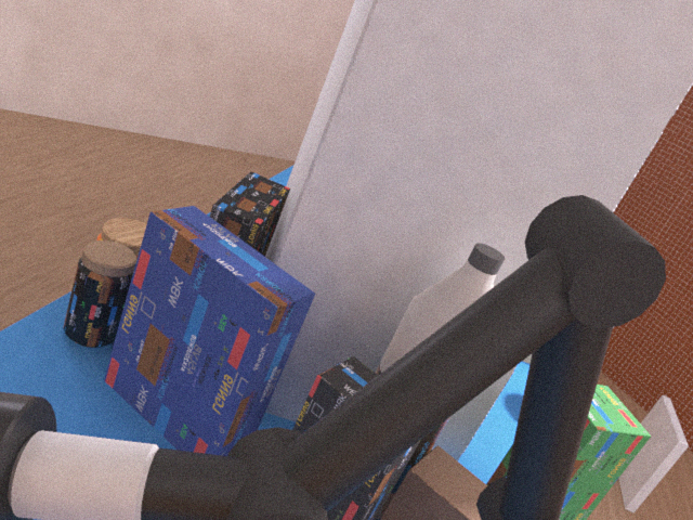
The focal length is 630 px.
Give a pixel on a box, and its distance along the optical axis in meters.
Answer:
[204,332], 0.598 meters

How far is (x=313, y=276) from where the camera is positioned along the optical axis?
0.671 meters

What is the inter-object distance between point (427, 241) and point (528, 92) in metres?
0.174

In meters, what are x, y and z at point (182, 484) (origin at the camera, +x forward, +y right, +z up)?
(0.341, -0.088, -0.121)

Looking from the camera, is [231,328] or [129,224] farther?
[129,224]

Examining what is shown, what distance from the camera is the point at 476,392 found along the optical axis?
0.356 meters

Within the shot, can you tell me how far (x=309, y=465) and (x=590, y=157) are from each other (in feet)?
1.405

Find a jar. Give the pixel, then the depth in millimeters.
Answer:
[99, 293], 693 millimeters

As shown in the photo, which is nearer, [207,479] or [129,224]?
[207,479]

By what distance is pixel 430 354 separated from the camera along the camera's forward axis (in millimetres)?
353

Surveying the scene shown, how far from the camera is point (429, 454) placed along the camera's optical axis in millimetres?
649

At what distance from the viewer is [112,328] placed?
72.9cm

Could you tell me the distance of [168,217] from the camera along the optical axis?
0.611 meters

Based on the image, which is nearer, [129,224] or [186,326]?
[186,326]

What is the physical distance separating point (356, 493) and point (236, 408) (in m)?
0.135

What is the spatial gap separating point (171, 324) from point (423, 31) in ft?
1.193

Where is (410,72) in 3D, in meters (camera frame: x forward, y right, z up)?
(0.578, 0.059, 0.172)

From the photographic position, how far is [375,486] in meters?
0.554

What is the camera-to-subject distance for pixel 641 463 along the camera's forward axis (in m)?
2.275
